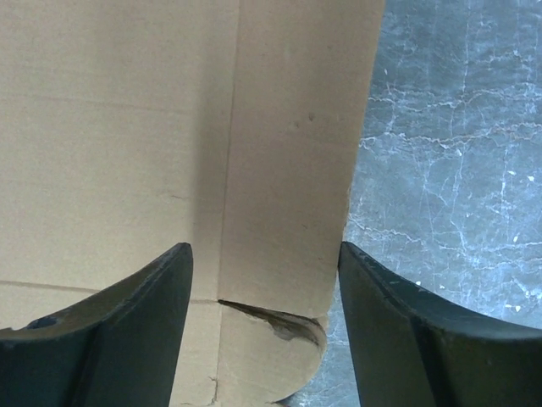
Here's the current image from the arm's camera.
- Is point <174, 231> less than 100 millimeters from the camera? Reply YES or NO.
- NO
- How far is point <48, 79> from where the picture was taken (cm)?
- It's 15.8 centimeters away.
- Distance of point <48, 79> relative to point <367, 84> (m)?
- Close to 0.136 meters.
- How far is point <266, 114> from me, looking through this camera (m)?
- Depth: 0.148 meters.
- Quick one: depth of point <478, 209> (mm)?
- Estimated at 189 millimeters.
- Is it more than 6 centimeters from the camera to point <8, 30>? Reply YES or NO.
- YES
